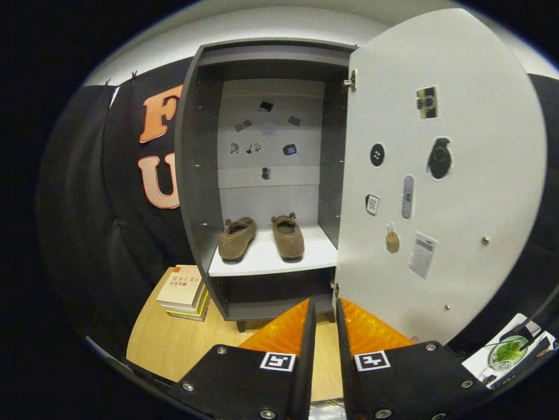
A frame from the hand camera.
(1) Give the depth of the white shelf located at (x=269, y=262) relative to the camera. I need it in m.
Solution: 0.486 m.
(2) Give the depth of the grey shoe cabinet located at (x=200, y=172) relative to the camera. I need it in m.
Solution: 0.467 m.
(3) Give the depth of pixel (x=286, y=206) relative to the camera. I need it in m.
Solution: 0.705 m.
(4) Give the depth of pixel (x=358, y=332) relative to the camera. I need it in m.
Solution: 0.085 m.
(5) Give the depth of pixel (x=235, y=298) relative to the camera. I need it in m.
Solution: 0.587 m.
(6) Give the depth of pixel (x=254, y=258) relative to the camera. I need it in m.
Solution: 0.506 m.
